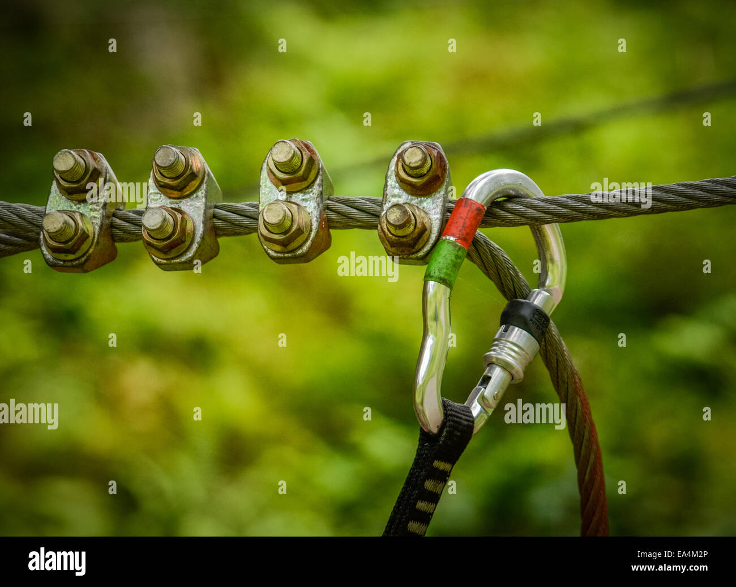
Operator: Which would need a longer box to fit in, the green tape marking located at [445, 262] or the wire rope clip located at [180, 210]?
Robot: The wire rope clip.
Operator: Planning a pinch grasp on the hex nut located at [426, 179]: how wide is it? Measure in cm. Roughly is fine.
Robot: Approx. 2 cm.
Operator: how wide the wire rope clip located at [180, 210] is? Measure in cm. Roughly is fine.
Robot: Approx. 3 cm.
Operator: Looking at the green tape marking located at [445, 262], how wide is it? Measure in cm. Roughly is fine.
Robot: Approx. 1 cm.
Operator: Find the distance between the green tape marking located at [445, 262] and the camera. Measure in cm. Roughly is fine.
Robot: Approx. 39 cm.
